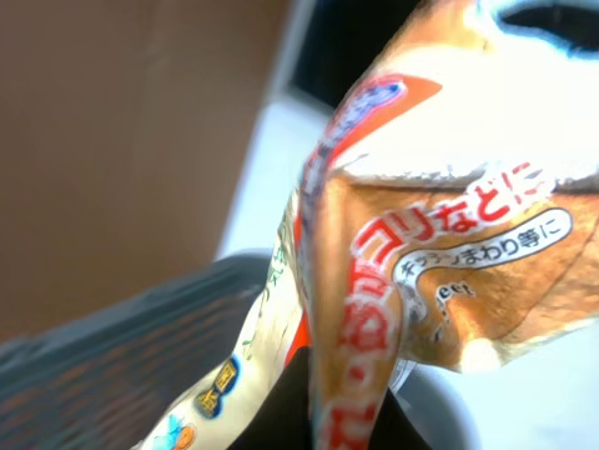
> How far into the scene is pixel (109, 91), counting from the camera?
approx. 46.1 cm
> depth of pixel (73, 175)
approx. 48.0 cm
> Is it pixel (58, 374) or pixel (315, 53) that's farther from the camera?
pixel (315, 53)
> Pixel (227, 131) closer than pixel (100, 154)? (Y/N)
N
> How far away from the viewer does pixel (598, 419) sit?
approx. 51.9 cm
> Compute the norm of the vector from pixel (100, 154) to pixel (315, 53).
approx. 35.4 cm
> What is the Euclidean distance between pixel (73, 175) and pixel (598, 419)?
approx. 74.0 cm
